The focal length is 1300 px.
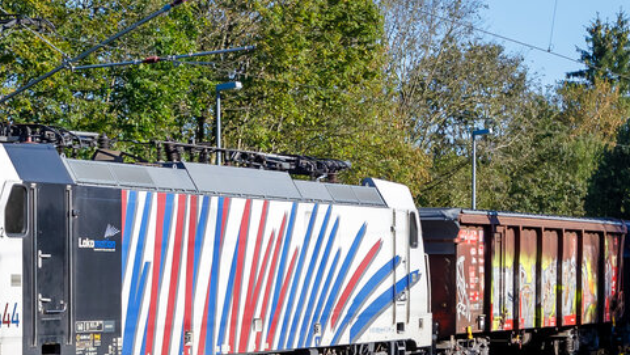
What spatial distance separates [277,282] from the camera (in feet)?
62.2

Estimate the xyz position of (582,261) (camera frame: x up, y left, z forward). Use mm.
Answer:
(-1853, -5896, 28797)

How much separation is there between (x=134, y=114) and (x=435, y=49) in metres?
25.6

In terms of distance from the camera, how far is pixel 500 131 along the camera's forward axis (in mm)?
58322

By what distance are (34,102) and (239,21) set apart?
31.0 ft

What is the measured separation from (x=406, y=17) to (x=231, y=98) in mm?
17799

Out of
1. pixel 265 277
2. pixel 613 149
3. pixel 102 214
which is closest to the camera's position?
pixel 102 214

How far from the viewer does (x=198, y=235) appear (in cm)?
1741

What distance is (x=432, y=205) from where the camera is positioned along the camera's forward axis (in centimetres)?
5603

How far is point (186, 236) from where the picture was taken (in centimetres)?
1718

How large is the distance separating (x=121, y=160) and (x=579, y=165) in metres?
53.3

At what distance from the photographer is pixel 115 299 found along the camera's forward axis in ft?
51.6

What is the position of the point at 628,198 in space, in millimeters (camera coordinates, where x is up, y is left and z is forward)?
(-1068, -15871, 66247)

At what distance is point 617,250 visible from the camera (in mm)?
30340

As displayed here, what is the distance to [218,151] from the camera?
61.3ft

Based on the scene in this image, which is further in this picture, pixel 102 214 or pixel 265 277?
pixel 265 277

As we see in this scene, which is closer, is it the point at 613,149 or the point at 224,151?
the point at 224,151

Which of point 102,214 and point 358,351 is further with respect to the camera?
point 358,351

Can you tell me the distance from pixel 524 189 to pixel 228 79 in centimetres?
2712

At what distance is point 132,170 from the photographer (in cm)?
1641

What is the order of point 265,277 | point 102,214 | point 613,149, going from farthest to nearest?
point 613,149
point 265,277
point 102,214

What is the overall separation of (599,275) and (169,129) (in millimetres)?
12543

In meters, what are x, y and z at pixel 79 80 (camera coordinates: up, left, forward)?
(2.46, 5.98, 32.81)
